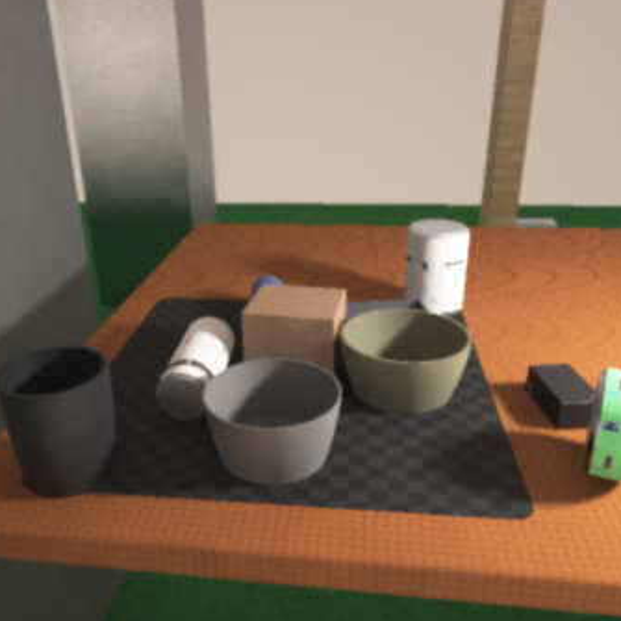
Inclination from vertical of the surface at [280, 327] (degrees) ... 0 degrees
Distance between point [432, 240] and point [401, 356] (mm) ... 163 mm
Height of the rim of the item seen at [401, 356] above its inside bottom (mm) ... 58 mm
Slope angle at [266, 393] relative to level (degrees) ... 78 degrees
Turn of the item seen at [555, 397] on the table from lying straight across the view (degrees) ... 85 degrees
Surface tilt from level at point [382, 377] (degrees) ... 80 degrees
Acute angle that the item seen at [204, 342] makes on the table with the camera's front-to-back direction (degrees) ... 3 degrees
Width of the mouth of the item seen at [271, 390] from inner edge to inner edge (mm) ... 112 mm
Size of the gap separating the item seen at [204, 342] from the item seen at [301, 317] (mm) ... 18 mm
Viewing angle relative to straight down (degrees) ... 67 degrees
